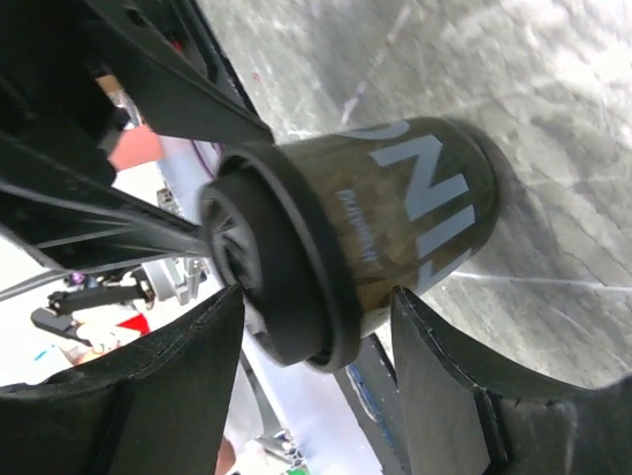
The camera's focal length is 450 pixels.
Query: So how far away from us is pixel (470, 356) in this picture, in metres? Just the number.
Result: 0.086
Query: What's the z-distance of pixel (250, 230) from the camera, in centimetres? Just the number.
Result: 13.3
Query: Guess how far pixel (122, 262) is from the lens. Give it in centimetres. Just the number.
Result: 21.1
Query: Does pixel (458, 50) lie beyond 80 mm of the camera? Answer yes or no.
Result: Yes.
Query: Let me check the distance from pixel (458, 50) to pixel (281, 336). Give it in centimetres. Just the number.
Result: 13.0
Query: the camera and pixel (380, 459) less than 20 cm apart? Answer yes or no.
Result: No.
